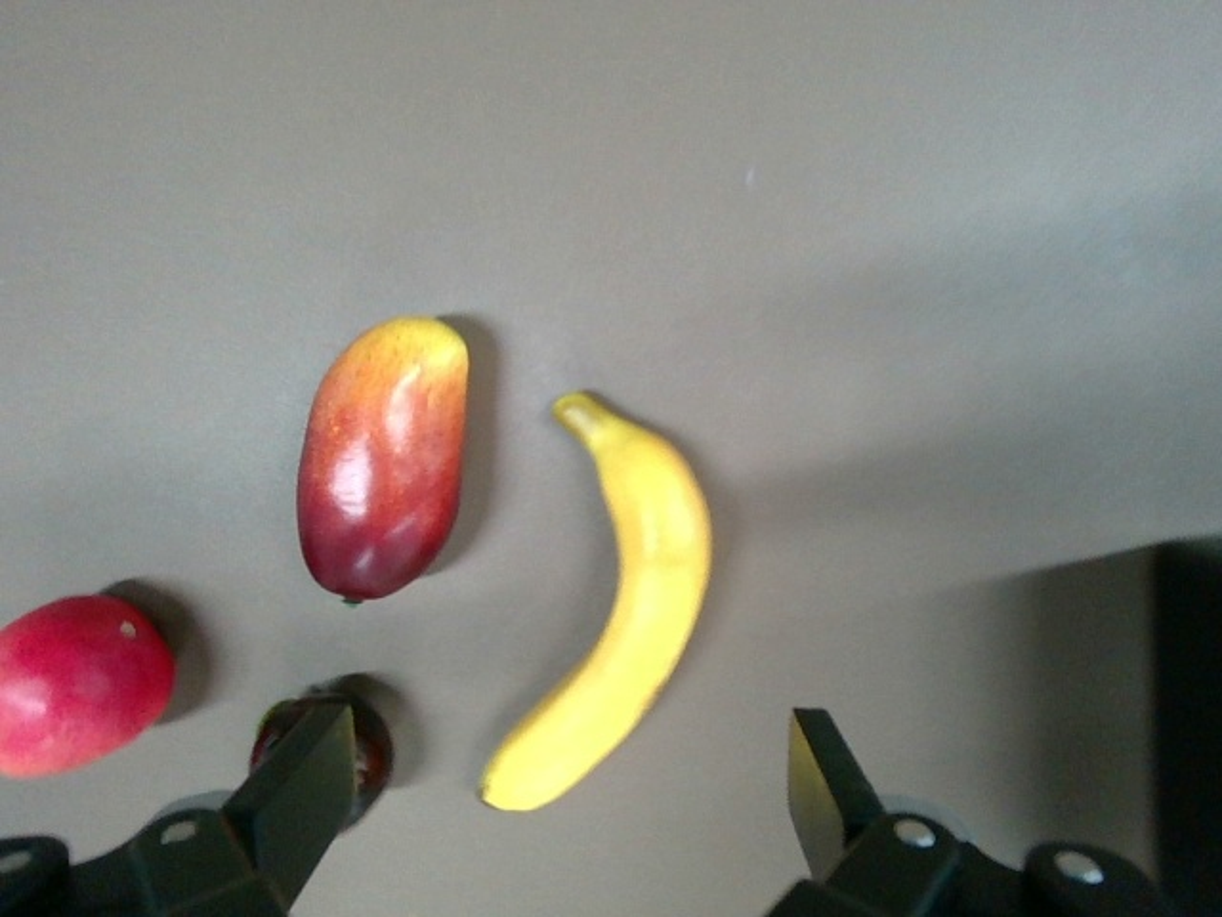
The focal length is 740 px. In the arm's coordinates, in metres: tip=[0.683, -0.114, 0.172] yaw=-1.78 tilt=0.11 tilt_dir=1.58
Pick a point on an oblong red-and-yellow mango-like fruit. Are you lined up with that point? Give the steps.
Oblong red-and-yellow mango-like fruit: at (382, 482)
Where the gripper would land: (627, 581)
Gap right in the picture ≈ -0.092 m
Gap up in the picture ≈ 0.044 m
Picture right, in the arm's axes = (cos(yaw), sin(yaw)) = (cos(-1.78), sin(-1.78)) = (-0.208, -0.978)
Picture up, in the arm's axes = (-sin(yaw), cos(yaw)) = (0.978, -0.208)
Move = gap right × picture right + gap up × picture up = -0.092 × (-0.208, -0.978) + 0.044 × (0.978, -0.208) = (0.062, 0.081) m
Goal = tip + move = (0.683, -0.114) + (0.062, 0.081) = (0.745, -0.033) m
Distance to move = √(0.062² + 0.081²) = 0.102 m
Lined up (within 0.02 m)? 0.102 ≥ 0.02, so no
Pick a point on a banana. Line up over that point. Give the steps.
Banana: at (631, 602)
Where the gripper would land: (627, 581)
Gap right in the picture ≈ 0.002 m
Gap up in the picture ≈ -0.009 m
Picture right, in the arm's axes = (cos(yaw), sin(yaw)) = (cos(-1.78), sin(-1.78)) = (-0.208, -0.978)
Picture up, in the arm's axes = (-sin(yaw), cos(yaw)) = (0.978, -0.208)
Move = gap right × picture right + gap up × picture up = 0.002 × (-0.208, -0.978) + (-0.009) × (0.978, -0.208) = (-0.009, 0.000) m
Goal = tip + move = (0.683, -0.114) + (-0.009, 0.000) = (0.674, -0.114) m
Distance to move = √((-0.009)² + 0.000²) = 0.009 m
Already lined up (within 0.02 m)? 0.009 < 0.02, so yes
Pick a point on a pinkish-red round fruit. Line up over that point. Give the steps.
Pinkish-red round fruit: at (77, 684)
Where the gripper would land: (627, 581)
Gap right in the picture ≈ -0.233 m
Gap up in the picture ≈ -0.041 m
Picture right, in the arm's axes = (cos(yaw), sin(yaw)) = (cos(-1.78), sin(-1.78)) = (-0.208, -0.978)
Picture up, in the arm's axes = (-sin(yaw), cos(yaw)) = (0.978, -0.208)
Move = gap right × picture right + gap up × picture up = -0.233 × (-0.208, -0.978) + (-0.041) × (0.978, -0.208) = (0.008, 0.236) m
Goal = tip + move = (0.683, -0.114) + (0.008, 0.236) = (0.691, 0.122) m
Distance to move = √(0.008² + 0.236²) = 0.236 m
Already lined up (within 0.02 m)? 0.236 ≥ 0.02, so no
